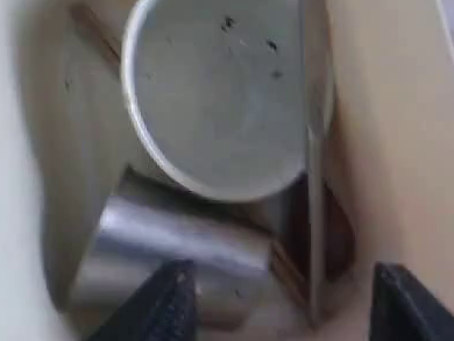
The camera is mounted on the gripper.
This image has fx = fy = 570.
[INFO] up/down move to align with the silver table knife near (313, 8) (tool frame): up: 35mm
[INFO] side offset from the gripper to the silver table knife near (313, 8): right: 14mm
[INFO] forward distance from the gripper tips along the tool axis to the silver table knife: 219mm
